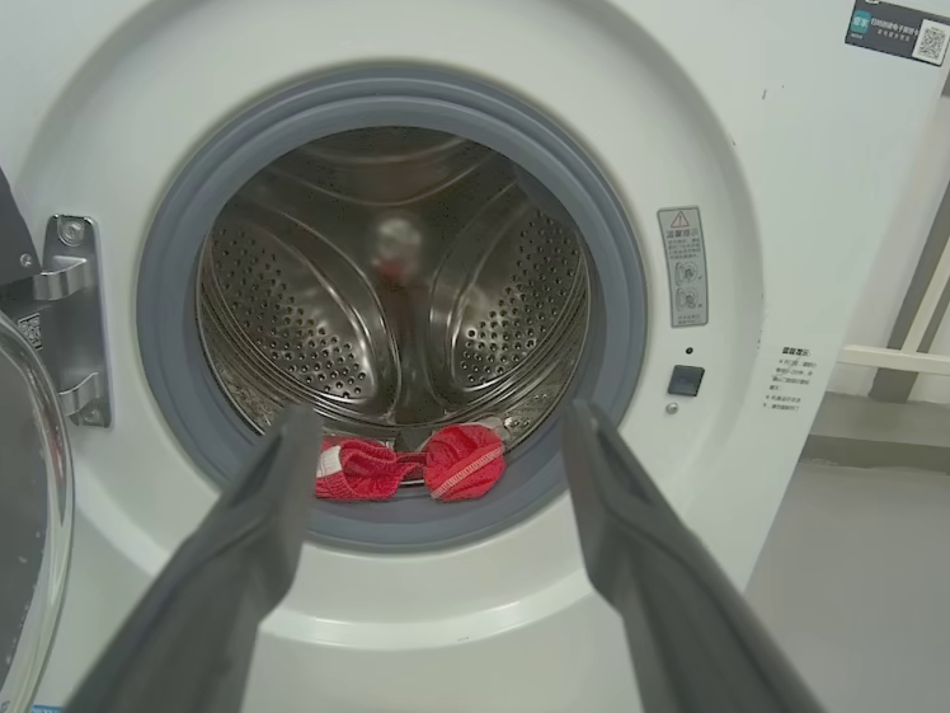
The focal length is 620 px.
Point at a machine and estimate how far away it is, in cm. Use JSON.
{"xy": [429, 37], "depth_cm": 33.9}
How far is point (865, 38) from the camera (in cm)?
34.0
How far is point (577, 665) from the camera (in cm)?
50.1
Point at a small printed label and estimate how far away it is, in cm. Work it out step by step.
Location: (677, 217)
Opposite edges: (678, 207), (694, 325)
Size in the image = √((694 - 678)² + (325 - 207)²) = 119 px
True size ≈ 7.8 cm
Depth = focal length · true size / size in the image = 620 · 7.8 / 119 = 40.6 cm
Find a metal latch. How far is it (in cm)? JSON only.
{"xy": [62, 319], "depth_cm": 36.4}
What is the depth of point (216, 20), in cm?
32.9
